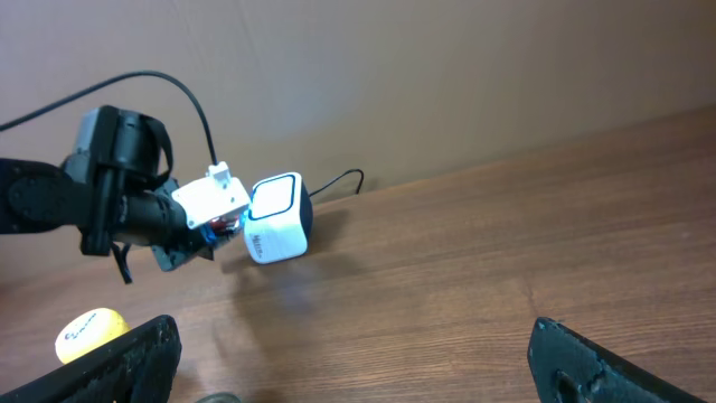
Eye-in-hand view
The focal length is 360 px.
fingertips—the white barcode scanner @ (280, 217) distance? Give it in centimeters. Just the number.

42.4

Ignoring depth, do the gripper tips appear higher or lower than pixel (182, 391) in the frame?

higher

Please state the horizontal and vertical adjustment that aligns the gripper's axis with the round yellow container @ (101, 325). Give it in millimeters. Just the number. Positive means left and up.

(240, -177)

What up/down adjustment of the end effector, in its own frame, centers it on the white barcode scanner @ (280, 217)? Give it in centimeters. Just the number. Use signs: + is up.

-16.1

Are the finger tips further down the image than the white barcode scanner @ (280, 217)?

yes

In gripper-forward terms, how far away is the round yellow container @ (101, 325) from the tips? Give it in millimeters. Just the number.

186

